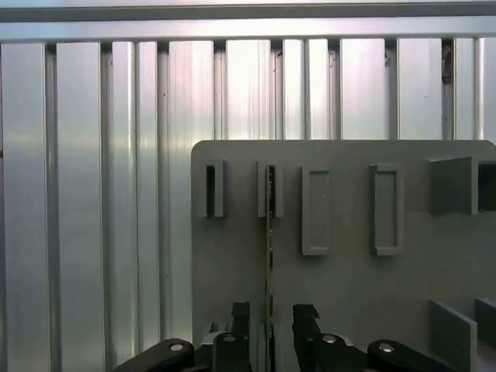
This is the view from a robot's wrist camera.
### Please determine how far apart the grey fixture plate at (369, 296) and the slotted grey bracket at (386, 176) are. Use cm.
8.2 cm

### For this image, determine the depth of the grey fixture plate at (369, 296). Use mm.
207 mm

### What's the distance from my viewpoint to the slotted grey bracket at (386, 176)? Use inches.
7.8 in

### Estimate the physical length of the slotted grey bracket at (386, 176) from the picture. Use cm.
5.9 cm

